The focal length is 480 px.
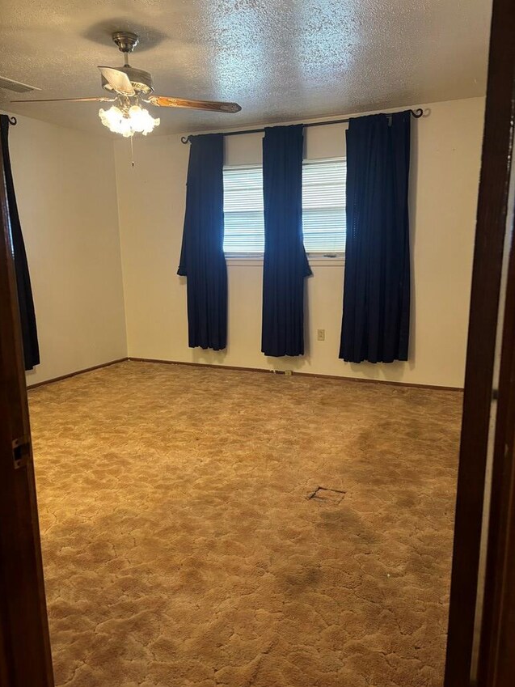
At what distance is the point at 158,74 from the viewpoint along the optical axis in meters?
3.37

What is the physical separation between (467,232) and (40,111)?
379 cm

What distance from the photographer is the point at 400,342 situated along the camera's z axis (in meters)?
4.35

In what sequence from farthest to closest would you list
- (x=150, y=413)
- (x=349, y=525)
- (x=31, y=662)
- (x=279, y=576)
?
(x=150, y=413), (x=349, y=525), (x=279, y=576), (x=31, y=662)

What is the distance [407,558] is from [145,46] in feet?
10.1

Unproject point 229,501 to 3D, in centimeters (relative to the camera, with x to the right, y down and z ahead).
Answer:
(-15, 81, 249)

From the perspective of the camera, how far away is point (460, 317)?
4.26 meters

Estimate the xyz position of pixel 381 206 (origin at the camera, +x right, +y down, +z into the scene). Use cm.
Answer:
(107, -118, 419)

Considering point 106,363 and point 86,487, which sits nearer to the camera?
point 86,487

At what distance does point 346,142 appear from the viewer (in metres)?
4.29

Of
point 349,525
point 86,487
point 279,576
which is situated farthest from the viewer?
point 86,487

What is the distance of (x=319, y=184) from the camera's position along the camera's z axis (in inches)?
179

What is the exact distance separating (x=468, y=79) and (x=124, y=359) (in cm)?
438

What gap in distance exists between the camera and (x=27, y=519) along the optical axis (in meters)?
0.79

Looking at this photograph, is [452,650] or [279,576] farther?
[279,576]

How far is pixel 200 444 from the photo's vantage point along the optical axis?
10.6 feet

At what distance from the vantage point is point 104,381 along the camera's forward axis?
15.9 feet

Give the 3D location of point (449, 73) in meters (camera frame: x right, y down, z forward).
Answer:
(1.32, -1.85, 3.31)

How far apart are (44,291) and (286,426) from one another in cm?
276

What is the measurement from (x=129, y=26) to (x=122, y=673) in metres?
2.96

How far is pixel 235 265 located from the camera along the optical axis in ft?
16.4

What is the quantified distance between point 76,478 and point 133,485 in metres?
0.36
